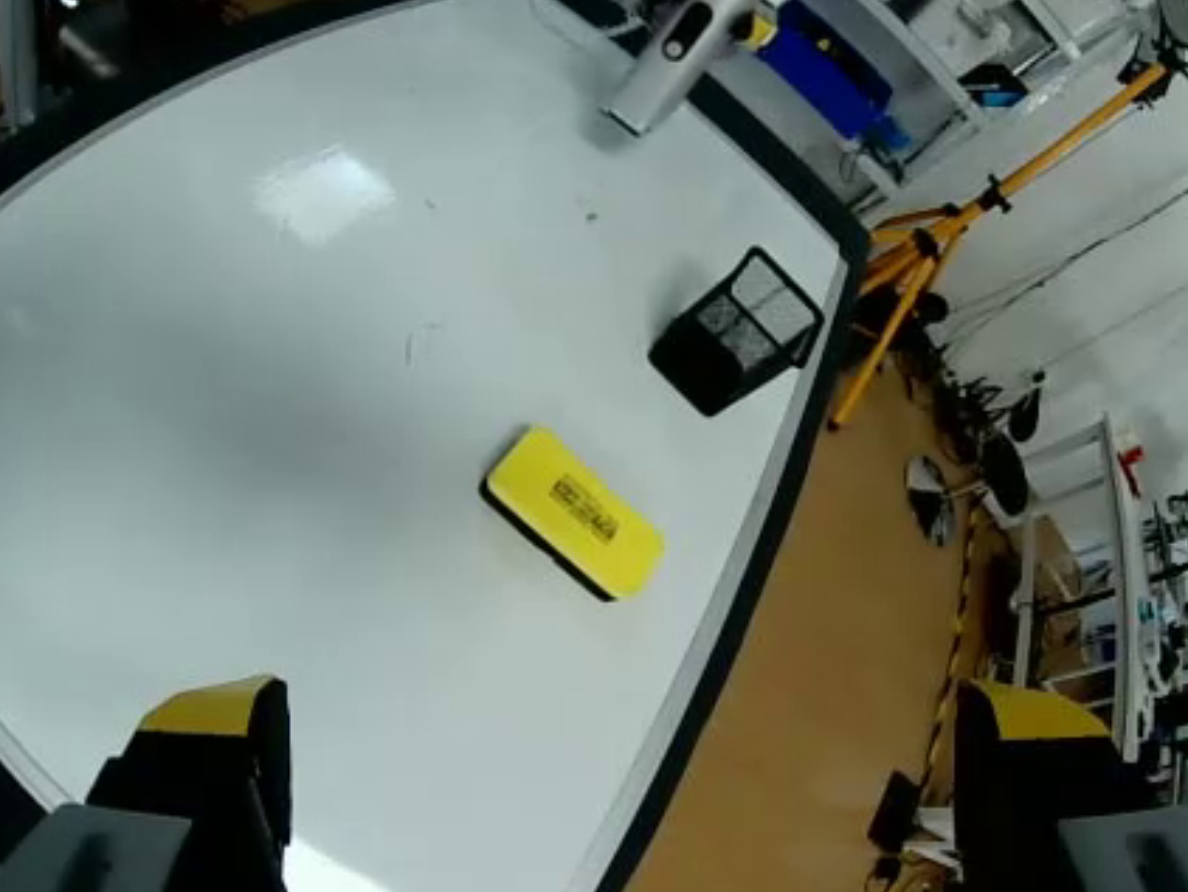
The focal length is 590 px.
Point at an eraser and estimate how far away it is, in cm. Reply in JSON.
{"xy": [572, 510], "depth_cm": 33.6}
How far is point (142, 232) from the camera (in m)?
0.269
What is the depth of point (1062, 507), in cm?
273.1
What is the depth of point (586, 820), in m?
0.288
